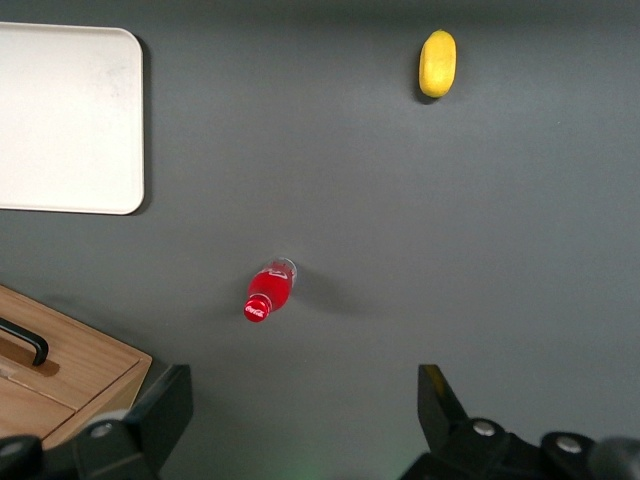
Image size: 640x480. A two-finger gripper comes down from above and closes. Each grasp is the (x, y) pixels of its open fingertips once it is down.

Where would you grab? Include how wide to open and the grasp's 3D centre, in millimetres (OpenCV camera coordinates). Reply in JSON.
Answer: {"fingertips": [[245, 277], [279, 324]], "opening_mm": 70, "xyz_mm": [-73, 72, 460]}

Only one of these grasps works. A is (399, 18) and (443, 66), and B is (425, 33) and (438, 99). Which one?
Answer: B

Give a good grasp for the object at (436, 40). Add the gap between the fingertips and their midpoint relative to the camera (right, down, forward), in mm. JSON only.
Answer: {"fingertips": [[411, 63], [457, 64]], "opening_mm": 64, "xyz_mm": [153, -245, 532]}

